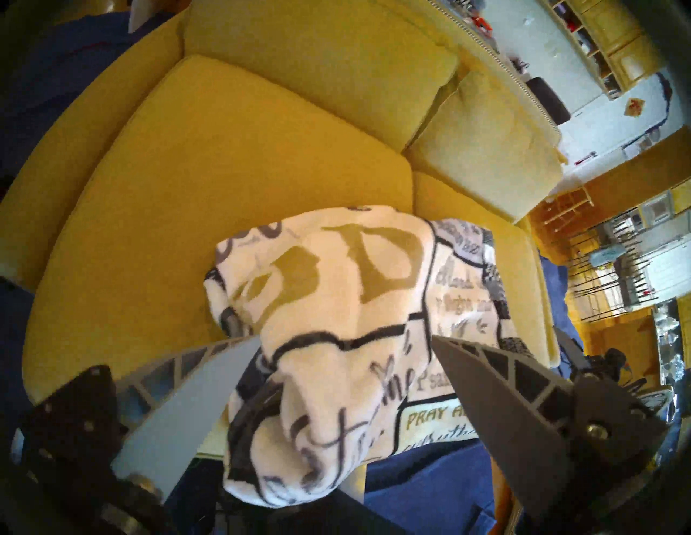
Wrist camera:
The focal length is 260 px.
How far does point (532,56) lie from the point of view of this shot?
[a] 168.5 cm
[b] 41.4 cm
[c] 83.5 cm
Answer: [a]
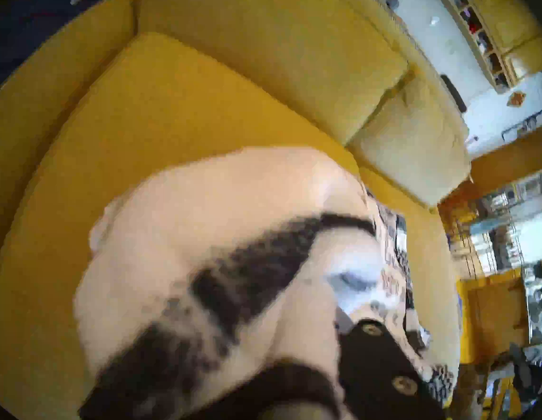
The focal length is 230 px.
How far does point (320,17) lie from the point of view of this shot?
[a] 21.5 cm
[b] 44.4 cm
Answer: [b]
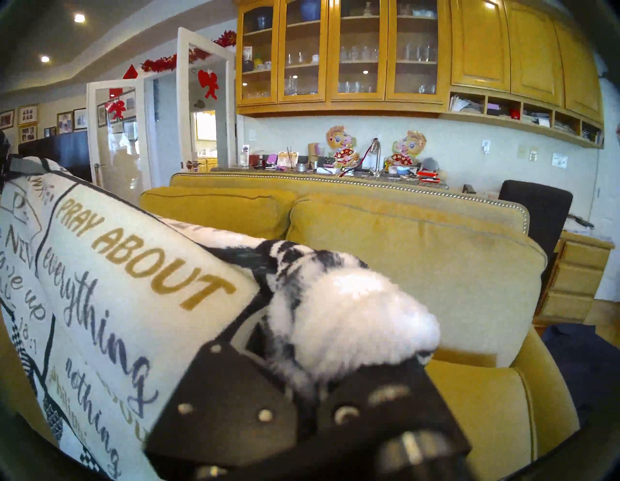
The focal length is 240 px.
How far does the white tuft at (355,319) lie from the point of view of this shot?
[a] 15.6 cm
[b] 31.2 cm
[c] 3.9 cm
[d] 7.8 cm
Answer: [d]
